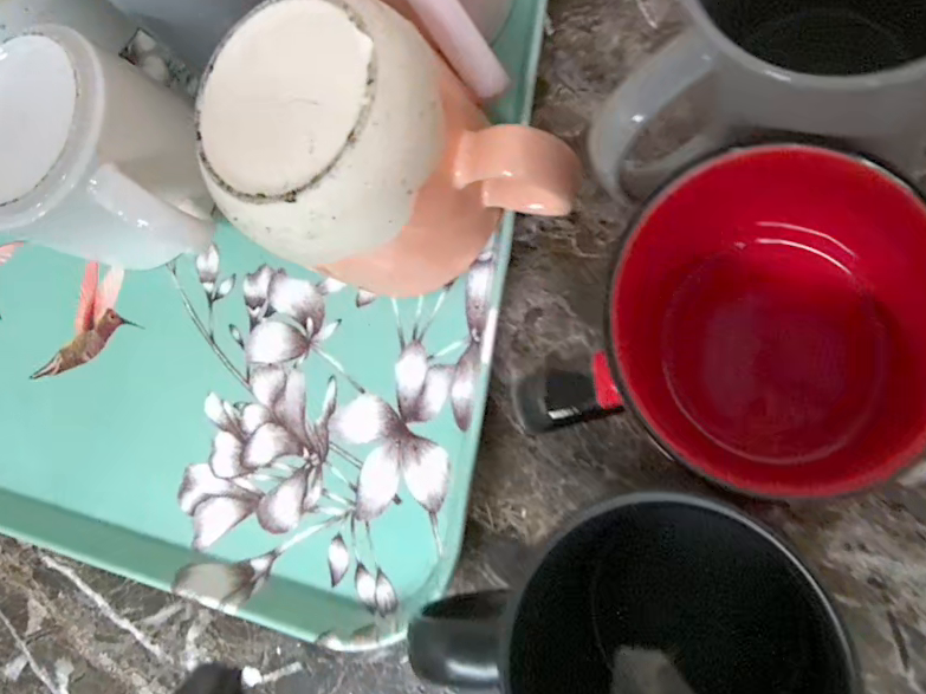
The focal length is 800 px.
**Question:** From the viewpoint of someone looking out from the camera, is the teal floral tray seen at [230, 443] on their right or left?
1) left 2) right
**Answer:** 1

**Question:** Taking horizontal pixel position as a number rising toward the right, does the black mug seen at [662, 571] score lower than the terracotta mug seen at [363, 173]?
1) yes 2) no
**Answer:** 2

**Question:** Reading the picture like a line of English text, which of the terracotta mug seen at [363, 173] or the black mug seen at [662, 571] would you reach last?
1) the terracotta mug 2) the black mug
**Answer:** 2

